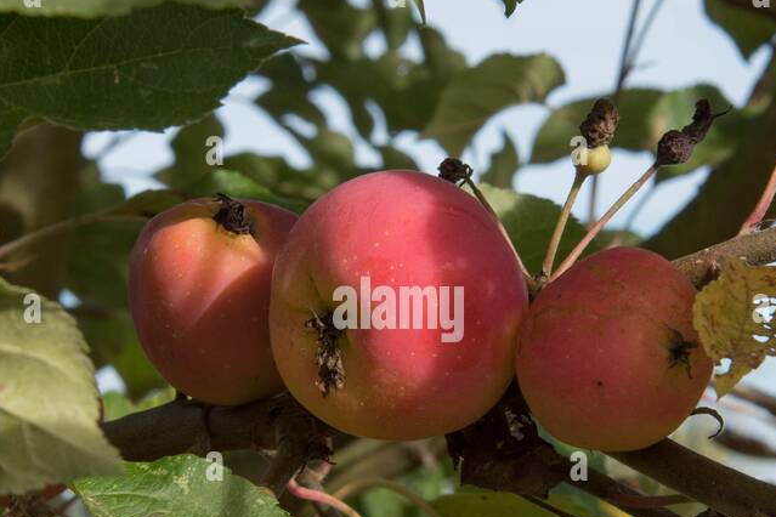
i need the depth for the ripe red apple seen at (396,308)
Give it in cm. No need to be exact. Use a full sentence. The distance from the camera to the ripe red apple seen at (396,308) is 38 centimetres.
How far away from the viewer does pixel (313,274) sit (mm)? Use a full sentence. In camera coordinates, pixel (313,274) has a depth of 386 millimetres.
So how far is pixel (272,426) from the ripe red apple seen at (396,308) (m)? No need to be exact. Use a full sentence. A string stretched from pixel (272,426) to the ripe red apple seen at (396,308) would measure 0.05 metres.
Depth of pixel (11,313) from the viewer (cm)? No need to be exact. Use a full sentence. In this image, the depth of pixel (11,313) is roughly 34 centimetres.
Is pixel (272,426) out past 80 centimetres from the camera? no
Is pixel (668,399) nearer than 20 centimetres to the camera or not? no
